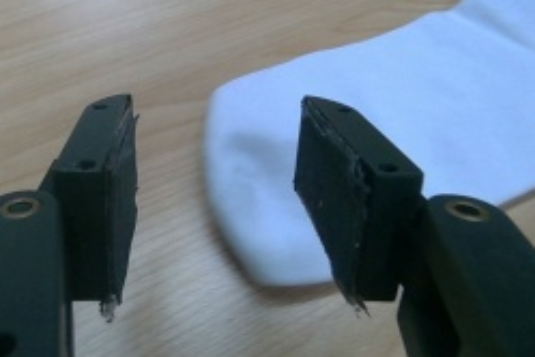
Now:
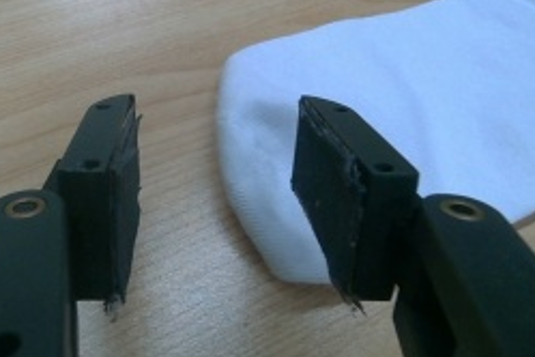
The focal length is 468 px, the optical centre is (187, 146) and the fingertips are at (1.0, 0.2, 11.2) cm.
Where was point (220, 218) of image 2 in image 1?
[207, 232]
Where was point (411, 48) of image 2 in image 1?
[375, 75]
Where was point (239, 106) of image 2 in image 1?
[222, 137]
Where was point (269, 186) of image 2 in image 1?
[248, 204]
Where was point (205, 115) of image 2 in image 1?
[194, 142]
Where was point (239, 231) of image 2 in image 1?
[223, 243]
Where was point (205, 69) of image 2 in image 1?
[194, 101]
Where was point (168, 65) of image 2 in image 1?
[162, 98]
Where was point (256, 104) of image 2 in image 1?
[236, 135]
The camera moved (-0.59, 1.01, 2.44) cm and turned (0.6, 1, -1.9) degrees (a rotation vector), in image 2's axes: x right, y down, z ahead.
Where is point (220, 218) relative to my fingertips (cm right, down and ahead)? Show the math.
Same point in image 1: (207, 232)
Lens distortion: small
With the camera's turn undone = (207, 232) rotated by (-0.6, -1, 1.9) degrees = (196, 238)
Shift in x = 196 - 220 = -24 px
Pixels from centre = 196 - 187 = 9 px
Depth = (focal length * move right - pixels from centre * move ahead) / shift = (468 * (-0.59) - 9 * 2.44) / (-24) = (-276.12 - 21.96) / (-24) = -298.08 / (-24) = 12.4 cm
Right of the camera = (x - centre x) * depth / focal length = (220 - 187) * 12.4 / 468 = 0.9 cm
Down from the camera = (y - centre y) * depth / focal length = (218 - 146) * 12.4 / 468 = 1.9 cm
From the fingertips = (right, down, depth) - fingertips = (0.9, 1.9, 12.4) - (1.0, 0.2, 11.2) = (-0.1, 1.7, 1.2) cm
Between the fingers? no
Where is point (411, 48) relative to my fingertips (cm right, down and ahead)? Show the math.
Same point in image 1: (375, 75)
Lens distortion: small
With the camera's turn undone = (375, 75) rotated by (-0.6, -1, 1.9) degrees = (367, 87)
Shift in x = 367 - 411 = -44 px
Pixels from centre = 367 - 187 = 180 px
Depth = (focal length * move right - pixels from centre * move ahead) / shift = (468 * (-0.59) - 180 * 2.44) / (-44) = (-276.12 - 439.2) / (-44) = -715.32 / (-44) = 16.3 cm
Right of the camera = (x - centre x) * depth / focal length = (411 - 187) * 16.3 / 468 = 7.8 cm
Down from the camera = (y - centre y) * depth / focal length = (48 - 146) * 16.3 / 468 = -3.4 cm
From the fingertips = (right, down, depth) - fingertips = (7.8, -3.4, 16.3) - (1.0, 0.2, 11.2) = (6.8, -3.6, 5.1) cm
Between the fingers? no
